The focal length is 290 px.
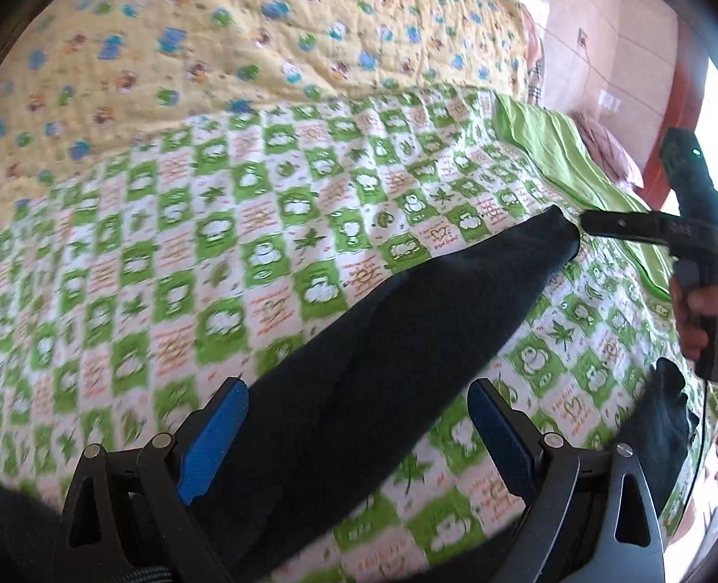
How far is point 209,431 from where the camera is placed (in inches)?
2.94

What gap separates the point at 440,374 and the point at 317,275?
119 millimetres

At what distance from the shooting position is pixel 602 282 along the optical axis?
0.765 feet

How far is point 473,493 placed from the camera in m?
0.13

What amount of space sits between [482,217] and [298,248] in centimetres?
19.0

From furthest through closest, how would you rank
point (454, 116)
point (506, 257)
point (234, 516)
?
point (454, 116) > point (506, 257) > point (234, 516)

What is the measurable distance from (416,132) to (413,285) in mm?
260

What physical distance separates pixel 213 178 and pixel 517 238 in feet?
0.98

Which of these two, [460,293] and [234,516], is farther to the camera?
[460,293]

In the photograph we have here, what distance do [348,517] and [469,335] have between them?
13.7cm

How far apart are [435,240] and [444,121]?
0.782 feet

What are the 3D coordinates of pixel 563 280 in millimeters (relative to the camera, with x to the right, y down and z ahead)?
(201, -12, 229)

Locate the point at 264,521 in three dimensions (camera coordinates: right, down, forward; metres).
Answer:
(-0.050, 0.122, 0.109)

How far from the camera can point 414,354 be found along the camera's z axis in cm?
16.9

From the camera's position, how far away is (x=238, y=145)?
26.3cm

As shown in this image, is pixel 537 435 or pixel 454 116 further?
pixel 454 116

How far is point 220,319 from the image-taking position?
18.9 cm

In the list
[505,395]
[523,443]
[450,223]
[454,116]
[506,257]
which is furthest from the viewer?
[454,116]

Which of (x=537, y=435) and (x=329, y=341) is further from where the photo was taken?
(x=329, y=341)

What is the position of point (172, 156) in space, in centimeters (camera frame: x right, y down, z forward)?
(-20.0, -14.7, 23.6)

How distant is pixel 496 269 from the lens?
203mm

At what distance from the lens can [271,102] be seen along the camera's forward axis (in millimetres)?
300

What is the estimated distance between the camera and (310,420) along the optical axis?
141mm
